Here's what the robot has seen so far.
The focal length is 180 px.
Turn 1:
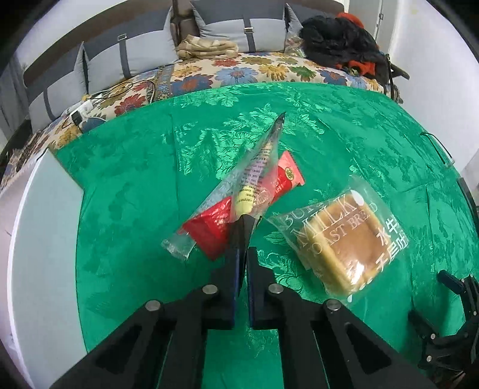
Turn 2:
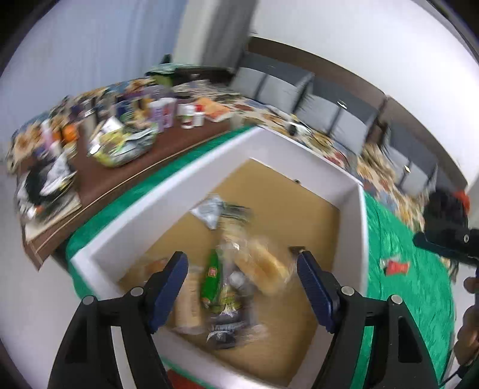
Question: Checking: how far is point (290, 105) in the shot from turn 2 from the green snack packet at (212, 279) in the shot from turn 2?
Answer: My estimate is 136.7 centimetres.

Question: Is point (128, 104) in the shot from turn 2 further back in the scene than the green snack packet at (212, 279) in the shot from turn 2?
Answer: Yes.

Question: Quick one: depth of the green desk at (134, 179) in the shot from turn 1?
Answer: I'd say 21.8 centimetres.

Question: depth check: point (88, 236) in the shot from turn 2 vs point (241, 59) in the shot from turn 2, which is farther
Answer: Point (241, 59) in the shot from turn 2 is further.

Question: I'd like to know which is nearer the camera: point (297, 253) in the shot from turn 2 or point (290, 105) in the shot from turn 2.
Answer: That would be point (297, 253) in the shot from turn 2.

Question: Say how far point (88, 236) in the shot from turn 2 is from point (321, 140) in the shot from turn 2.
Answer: It comes to 123.2 centimetres.

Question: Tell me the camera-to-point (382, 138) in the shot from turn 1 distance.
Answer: It's 27.4 centimetres away.

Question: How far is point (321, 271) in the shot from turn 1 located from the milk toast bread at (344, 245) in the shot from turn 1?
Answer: Roughly 2.8 centimetres.

